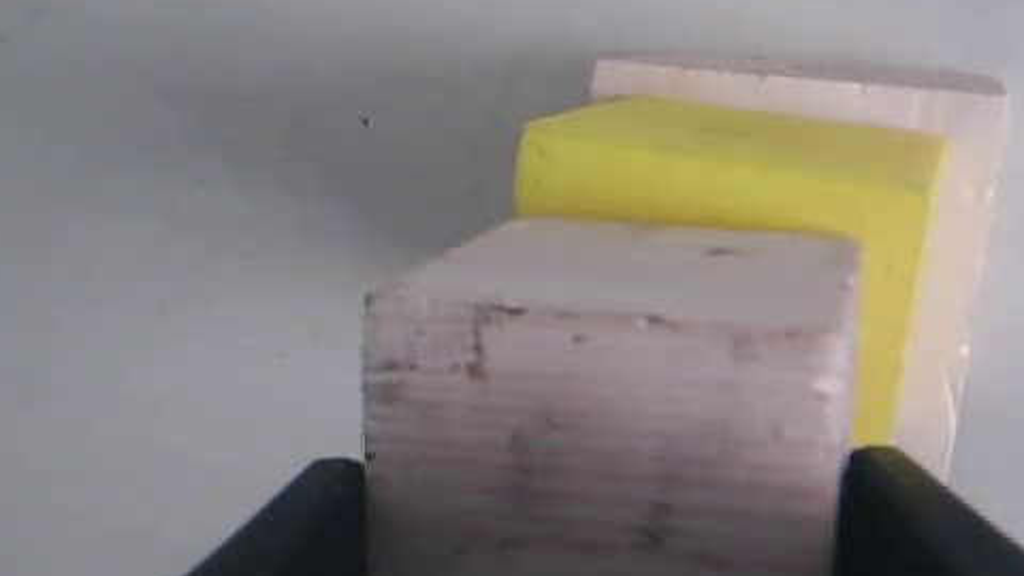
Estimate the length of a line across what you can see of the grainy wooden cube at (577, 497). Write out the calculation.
Real size ≈ 4.8 cm
Opposite edges: (369, 483), (833, 516)
Apparent size = √((833 - 369)² + (516 - 483)²) = 465 px
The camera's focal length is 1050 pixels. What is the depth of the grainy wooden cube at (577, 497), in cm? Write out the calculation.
Depth = focal length · real size / apparent size = 1050 · 4.8 / 465 = 10.8 cm
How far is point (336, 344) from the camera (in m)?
0.34
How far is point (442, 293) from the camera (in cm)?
10.7
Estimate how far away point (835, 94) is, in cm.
19.8
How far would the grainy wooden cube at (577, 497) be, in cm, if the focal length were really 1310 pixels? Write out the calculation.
Depth = focal length · real size / apparent size = 1310 · 4.8 / 465 = 13.5 cm
